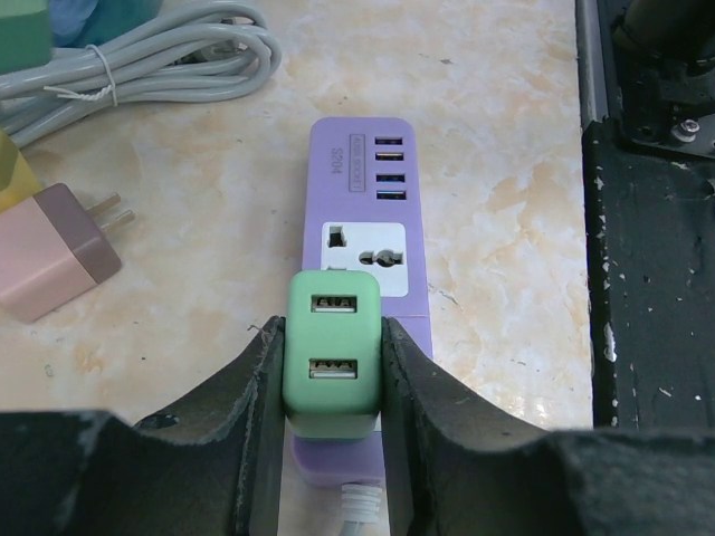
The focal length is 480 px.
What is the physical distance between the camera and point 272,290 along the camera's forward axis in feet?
0.702

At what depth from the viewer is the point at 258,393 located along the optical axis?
8.9 cm

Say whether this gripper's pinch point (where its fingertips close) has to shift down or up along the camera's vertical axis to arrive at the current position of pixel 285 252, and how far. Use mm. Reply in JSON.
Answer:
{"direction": "up", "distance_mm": 26}

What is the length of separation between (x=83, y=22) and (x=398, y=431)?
25.1 centimetres

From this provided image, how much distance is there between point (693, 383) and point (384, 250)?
0.148m

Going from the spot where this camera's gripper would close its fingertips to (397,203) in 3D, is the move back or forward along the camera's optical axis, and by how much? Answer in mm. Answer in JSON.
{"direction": "forward", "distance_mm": 53}

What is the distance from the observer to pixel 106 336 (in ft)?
0.638

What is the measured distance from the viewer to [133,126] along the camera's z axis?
9.90 inches

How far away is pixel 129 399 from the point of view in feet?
0.603

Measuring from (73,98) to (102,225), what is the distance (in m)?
0.065

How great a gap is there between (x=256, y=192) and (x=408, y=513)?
189 millimetres

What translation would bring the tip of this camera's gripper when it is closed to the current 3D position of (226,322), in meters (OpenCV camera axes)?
(-0.049, 0.004, 0.055)

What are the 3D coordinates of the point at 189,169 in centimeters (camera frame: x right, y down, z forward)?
(-8.6, -5.1, 24.2)

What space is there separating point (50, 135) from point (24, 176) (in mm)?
56

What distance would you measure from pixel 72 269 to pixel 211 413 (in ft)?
0.467

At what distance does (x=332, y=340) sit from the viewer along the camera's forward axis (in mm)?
124

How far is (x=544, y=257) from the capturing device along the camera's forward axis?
241 mm

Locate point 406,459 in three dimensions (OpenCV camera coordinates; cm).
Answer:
(0.8, 3.1, 7.8)

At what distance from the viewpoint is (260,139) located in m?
0.258

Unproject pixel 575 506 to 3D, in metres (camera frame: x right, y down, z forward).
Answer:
(0.014, 0.016, 0.032)

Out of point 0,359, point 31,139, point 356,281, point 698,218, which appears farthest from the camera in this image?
point 698,218

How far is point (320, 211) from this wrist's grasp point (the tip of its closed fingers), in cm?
6.6

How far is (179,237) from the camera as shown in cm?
22.2

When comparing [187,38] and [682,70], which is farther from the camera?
[682,70]

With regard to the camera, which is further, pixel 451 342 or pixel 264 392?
pixel 451 342

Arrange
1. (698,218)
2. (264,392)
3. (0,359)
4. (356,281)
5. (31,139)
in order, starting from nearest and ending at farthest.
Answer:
(264,392), (356,281), (0,359), (31,139), (698,218)
